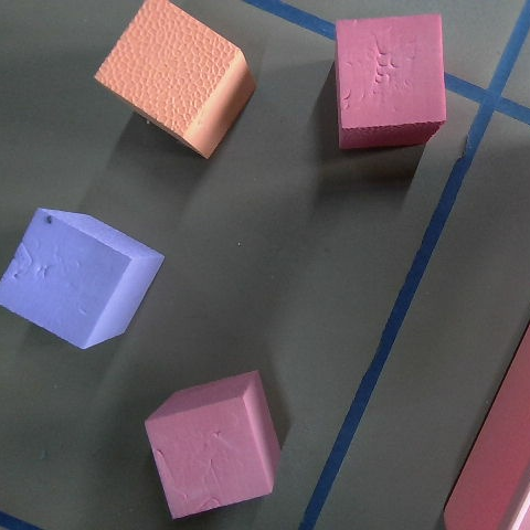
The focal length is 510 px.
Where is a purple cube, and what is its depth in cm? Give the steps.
Position in the image: (76, 278)
Edges: (18, 246), (136, 309)
Size in the image = sqrt((136 - 18)^2 + (309 - 246)^2) = 134 px
Actual size: about 7.8 cm
Distance = focal length * actual size / size in the image = 510 * 7.8 / 134 = 29.7 cm
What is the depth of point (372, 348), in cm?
34.6
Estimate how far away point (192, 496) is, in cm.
29.0
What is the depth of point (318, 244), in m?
0.344
